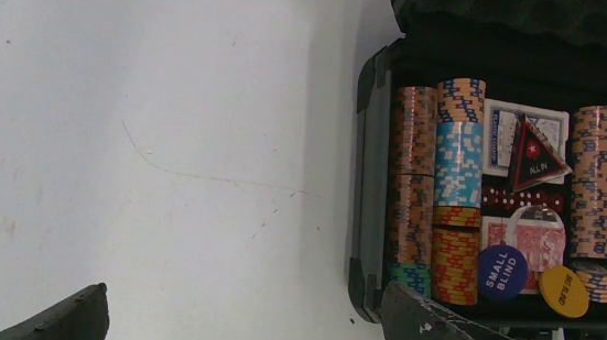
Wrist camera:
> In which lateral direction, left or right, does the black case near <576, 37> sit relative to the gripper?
right
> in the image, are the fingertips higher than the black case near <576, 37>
no
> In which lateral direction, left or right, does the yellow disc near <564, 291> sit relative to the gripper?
right
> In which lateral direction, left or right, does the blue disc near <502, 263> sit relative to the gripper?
right
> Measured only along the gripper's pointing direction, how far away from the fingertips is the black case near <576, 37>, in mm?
284 millimetres
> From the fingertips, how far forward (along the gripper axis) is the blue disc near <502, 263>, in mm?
151 millimetres
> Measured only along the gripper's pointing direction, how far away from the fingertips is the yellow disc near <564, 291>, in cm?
14.0 centimetres
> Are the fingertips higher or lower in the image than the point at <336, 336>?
higher
